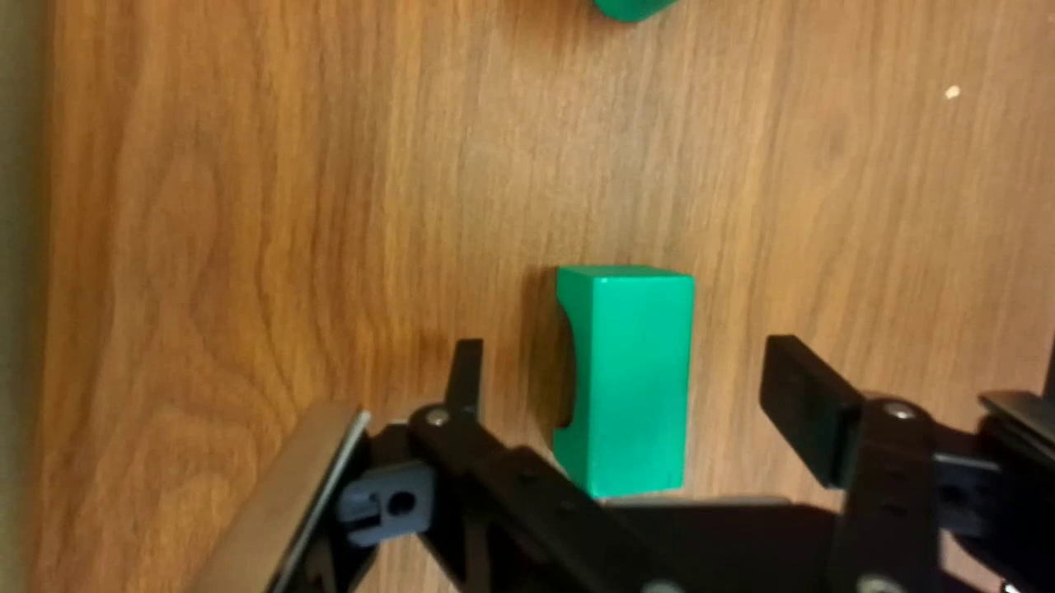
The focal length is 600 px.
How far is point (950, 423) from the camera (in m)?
0.241
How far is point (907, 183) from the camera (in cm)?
22.0
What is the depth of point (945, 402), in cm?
23.8
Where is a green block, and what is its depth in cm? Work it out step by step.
Position in the image: (624, 301)
Edge pixels: (576, 380), (688, 383)
Span in the image = √((688 - 576)² + (383 - 380)²) = 112 px
Actual span ≈ 3.2 cm
Depth = focal length × actual span / span in the image = 600 × 3.2 / 112 = 17.1 cm
